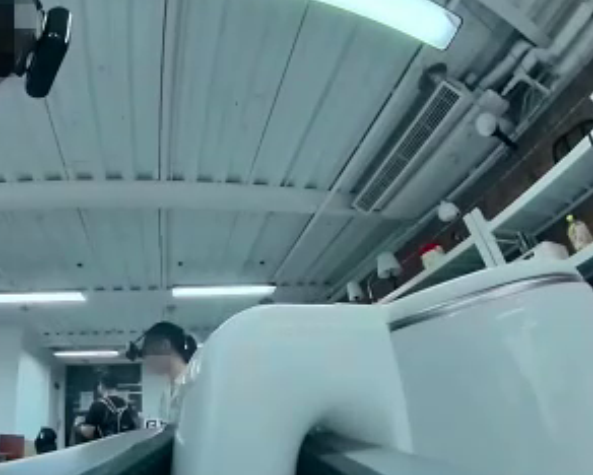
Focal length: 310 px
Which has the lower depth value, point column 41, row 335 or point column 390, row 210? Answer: Point column 390, row 210.
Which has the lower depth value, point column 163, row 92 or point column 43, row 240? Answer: Point column 163, row 92.
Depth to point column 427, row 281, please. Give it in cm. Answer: 240 centimeters.
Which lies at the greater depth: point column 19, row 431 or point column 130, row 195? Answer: Point column 19, row 431.
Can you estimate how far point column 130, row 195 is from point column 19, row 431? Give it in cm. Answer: 432 centimeters.
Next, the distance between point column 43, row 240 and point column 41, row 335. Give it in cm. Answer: 272 centimeters.
